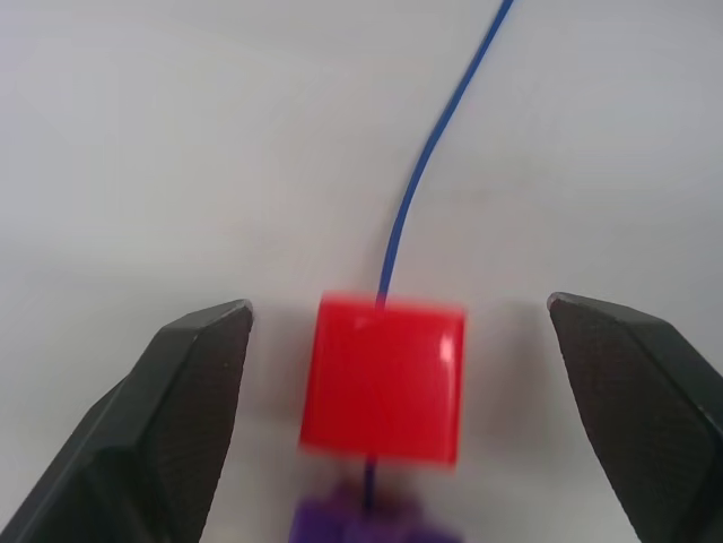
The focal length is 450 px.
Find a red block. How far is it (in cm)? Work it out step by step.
Location: (385, 378)
Edges: (377, 458), (394, 301)
Size in pixels = √((394 − 377)² + (458 − 301)²) = 158 px
Real size ≈ 3.0 cm
Depth = focal length × real size / size in pixels = 450 × 3.0 / 158 = 8.5 cm
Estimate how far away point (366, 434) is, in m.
0.09
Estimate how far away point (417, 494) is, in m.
0.10
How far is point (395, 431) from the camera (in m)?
0.09
